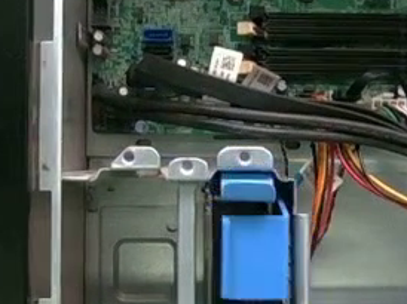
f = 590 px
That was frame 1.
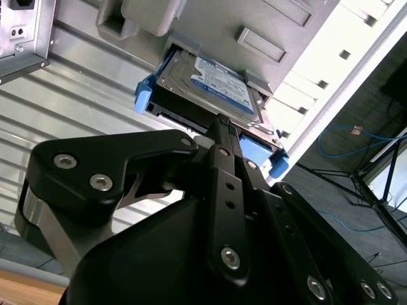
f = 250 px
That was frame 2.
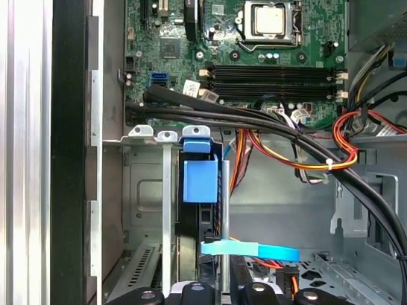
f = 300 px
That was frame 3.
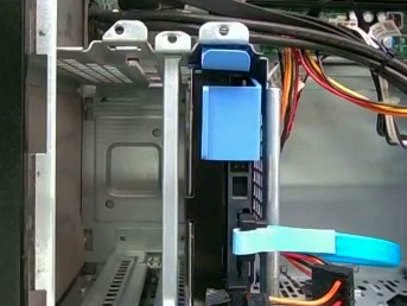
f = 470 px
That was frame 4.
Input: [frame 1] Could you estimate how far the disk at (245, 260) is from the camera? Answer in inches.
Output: 7.2 in
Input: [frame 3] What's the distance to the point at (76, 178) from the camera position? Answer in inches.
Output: 6.4 in
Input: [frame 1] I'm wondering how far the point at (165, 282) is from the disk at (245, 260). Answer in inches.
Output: 6.4 in
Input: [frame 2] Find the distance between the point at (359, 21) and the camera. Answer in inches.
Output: 10.8 in
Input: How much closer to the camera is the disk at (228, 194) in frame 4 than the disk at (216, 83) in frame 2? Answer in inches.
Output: 2.0 in
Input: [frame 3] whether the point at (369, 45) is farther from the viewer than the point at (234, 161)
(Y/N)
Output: Y
